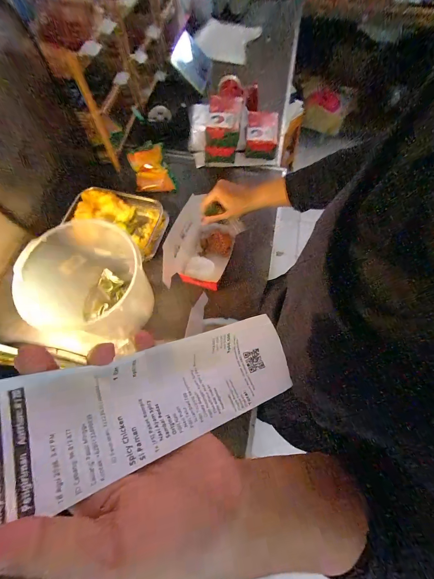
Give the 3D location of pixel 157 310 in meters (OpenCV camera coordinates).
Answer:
(-0.166, 0.057, 0.676)

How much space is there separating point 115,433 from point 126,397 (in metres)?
0.023

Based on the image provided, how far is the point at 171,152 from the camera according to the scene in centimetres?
85.8

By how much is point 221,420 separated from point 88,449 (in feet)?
0.299

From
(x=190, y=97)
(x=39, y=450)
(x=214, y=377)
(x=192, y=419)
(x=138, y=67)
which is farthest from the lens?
(x=190, y=97)

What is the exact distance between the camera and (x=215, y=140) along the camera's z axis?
2.691ft

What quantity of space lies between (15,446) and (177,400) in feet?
0.313

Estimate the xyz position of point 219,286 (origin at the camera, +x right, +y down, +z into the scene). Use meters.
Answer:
(0.008, -0.009, 0.691)

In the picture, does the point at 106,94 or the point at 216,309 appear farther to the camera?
the point at 106,94

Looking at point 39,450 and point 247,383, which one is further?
point 247,383

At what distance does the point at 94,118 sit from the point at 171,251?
0.453m

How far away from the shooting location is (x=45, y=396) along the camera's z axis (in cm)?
15.2

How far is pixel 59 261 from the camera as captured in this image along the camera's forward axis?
554mm

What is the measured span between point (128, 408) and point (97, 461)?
0.109ft

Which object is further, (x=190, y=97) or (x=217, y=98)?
(x=190, y=97)

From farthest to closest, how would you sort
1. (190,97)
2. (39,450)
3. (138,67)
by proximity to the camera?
(190,97) > (138,67) > (39,450)

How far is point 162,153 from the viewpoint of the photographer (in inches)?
32.77

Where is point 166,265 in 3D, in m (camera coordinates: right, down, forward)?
(-0.131, -0.063, 0.638)

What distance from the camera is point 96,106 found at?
731 mm

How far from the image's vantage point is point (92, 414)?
6.23 inches

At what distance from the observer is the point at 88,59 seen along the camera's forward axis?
578mm

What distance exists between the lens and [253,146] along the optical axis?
863 mm

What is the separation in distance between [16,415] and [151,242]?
63.9 cm
